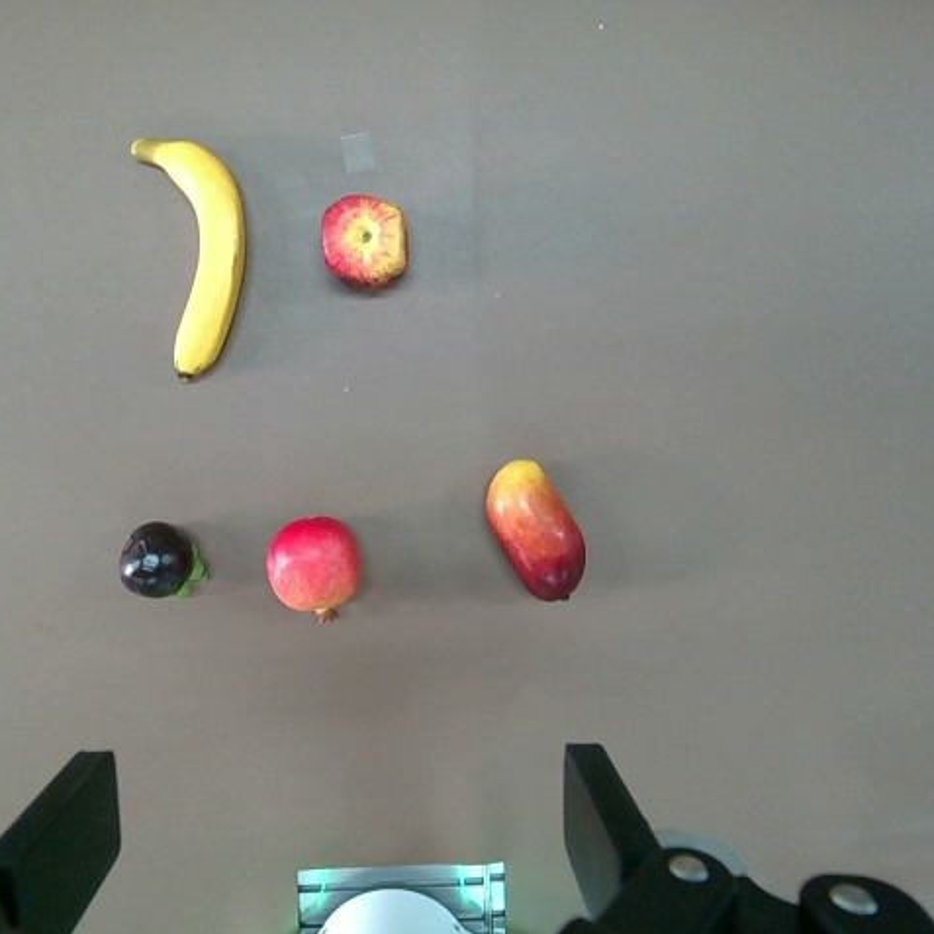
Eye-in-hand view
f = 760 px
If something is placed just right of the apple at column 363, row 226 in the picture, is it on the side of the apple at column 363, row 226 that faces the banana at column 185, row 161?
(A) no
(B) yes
A
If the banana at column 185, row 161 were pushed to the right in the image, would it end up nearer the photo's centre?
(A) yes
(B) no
A
